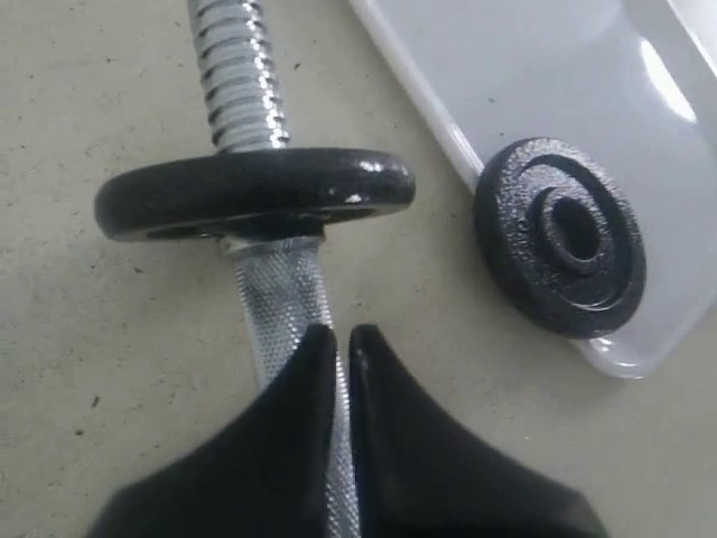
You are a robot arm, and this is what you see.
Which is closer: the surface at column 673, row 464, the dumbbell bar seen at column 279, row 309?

the dumbbell bar seen at column 279, row 309

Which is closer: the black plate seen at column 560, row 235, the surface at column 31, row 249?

the surface at column 31, row 249

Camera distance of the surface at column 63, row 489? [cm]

approximately 17.5 centimeters

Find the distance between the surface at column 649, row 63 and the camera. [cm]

approximately 31.5 centimeters

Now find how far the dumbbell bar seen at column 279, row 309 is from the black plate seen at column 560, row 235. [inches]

approximately 5.7 inches

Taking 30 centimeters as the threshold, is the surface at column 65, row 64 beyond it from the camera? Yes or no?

no

